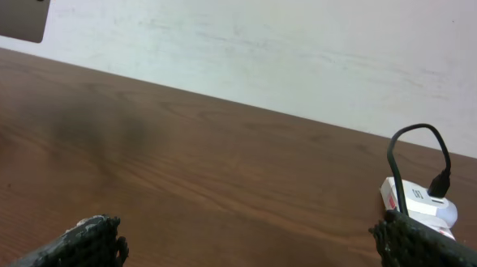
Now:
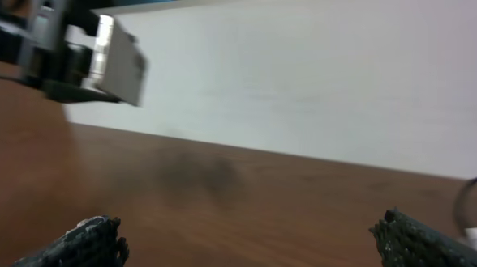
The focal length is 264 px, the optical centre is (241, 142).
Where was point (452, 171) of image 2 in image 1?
[380, 129]
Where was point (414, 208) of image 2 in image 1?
[345, 159]
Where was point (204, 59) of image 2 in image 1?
out of view
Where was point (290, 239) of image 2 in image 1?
[227, 183]
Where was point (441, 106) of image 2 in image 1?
[383, 66]
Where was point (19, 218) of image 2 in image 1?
out of view
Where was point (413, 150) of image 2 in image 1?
[351, 107]
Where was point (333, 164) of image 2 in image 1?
[277, 115]
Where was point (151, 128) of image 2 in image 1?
[79, 59]
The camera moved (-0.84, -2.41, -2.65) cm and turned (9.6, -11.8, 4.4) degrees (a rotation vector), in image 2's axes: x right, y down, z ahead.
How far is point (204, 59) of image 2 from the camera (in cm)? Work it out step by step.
Same point in image 1: out of view, so can't triangulate
Estimated depth: about 68.1 cm
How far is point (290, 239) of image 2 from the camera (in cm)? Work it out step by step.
Same point in image 1: (227, 183)
Lens distortion: small
Corrected for the turn = (227, 183) rotated by (-9.6, 11.8, -4.4) degrees = (288, 230)
Disparity in y = 230 - 239 = -9 px, too small to triangulate
Estimated depth: about 39.0 cm
